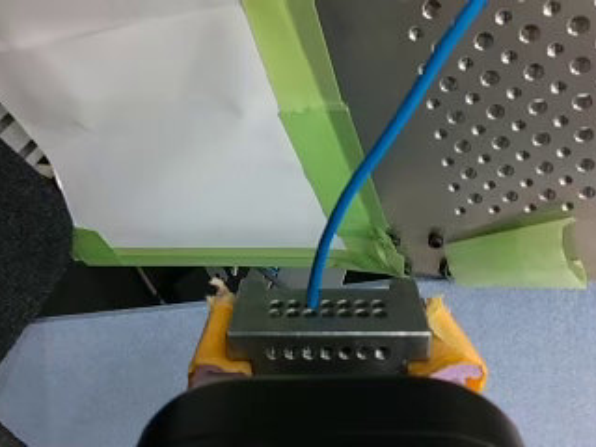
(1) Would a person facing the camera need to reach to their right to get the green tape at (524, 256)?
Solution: no
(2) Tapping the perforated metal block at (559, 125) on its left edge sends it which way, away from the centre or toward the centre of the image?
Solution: away from the centre
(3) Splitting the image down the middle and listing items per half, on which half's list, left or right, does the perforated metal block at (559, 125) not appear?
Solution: left
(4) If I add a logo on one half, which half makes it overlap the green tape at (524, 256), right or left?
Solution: right
